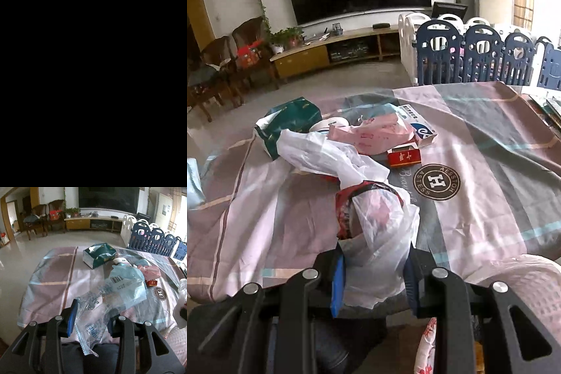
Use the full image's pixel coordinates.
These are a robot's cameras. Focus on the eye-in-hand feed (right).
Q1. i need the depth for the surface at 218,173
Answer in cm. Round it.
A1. About 44 cm.

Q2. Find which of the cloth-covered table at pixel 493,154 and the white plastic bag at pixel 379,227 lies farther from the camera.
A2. The cloth-covered table.

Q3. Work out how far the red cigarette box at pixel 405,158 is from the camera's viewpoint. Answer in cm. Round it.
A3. About 35 cm.

